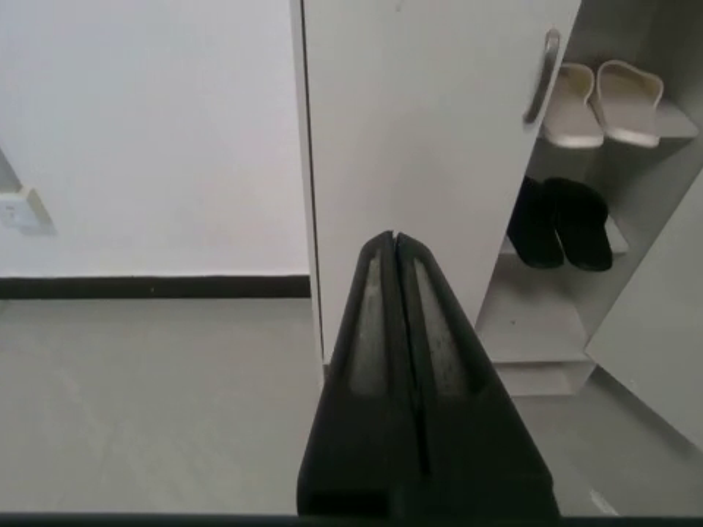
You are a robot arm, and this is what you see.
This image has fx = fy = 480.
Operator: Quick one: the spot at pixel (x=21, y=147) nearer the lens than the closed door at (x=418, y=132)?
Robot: no
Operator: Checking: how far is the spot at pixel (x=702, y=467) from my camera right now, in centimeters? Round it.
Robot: The distance between the lens and the spot at pixel (x=702, y=467) is 81 cm.
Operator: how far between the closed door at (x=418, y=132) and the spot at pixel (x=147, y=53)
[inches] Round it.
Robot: distance from the closed door at (x=418, y=132) to the spot at pixel (x=147, y=53) is roughly 17 in
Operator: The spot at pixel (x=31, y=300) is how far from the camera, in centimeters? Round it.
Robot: Along the camera's viewing axis, the spot at pixel (x=31, y=300) is 100 cm out.
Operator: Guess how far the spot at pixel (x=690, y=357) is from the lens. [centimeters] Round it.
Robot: From the viewpoint of this photo, the spot at pixel (x=690, y=357) is 64 cm away.
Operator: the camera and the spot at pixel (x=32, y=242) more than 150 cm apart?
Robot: no
